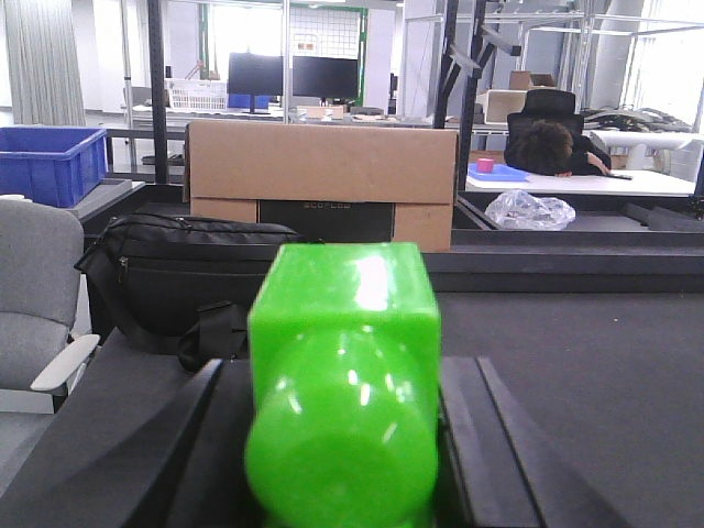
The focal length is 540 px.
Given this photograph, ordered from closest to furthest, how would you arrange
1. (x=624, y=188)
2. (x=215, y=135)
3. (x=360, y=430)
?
(x=360, y=430)
(x=215, y=135)
(x=624, y=188)

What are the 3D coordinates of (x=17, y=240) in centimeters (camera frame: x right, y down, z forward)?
(-63.8, 0.1, 108.8)

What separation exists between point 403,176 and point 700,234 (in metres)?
0.803

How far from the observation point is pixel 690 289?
3.383 feet

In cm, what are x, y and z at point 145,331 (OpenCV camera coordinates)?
(-26.6, 12.6, 75.3)

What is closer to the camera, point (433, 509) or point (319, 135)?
point (433, 509)

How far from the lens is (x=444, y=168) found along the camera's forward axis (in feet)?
3.077

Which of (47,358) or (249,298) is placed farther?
(47,358)

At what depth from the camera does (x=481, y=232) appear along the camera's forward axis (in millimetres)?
1181

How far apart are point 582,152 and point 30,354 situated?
2130mm

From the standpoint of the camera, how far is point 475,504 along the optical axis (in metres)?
0.069

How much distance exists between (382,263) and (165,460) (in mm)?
50

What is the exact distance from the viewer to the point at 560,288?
3.272 ft

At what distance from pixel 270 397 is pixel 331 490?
0.051 ft

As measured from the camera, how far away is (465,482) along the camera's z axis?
0.073 meters

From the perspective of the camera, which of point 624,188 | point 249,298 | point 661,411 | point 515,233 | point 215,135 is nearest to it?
point 661,411

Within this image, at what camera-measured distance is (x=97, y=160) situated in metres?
1.522

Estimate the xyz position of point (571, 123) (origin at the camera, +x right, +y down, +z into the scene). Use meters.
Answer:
(1.164, -0.582, 2.737)

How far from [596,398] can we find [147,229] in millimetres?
619

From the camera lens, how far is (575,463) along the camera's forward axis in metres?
0.560

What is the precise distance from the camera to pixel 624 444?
0.591m

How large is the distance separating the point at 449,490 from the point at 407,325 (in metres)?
0.024

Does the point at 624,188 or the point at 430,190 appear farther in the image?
the point at 624,188
